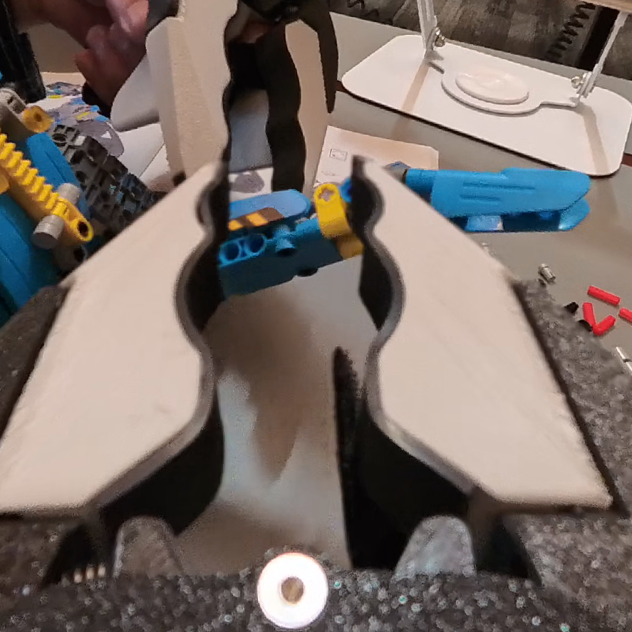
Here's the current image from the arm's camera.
Prompt: 0.06 m — is point 130,415 closer than that to the camera? Return a boolean.
Response: False

Prompt: 0.2 m — is point 513,412 closer than that to the camera? Return a boolean.
Response: True

Prompt: 0.17 m — is point 457,160 closer than that to the camera? Return a boolean.
Response: False

Prompt: 0.78 m — is point 595,137 closer than that to the camera? Return a boolean.
Response: True

Prompt: 0.1 m — is point 304,482 closer than that to the camera? Return a boolean.
Response: False

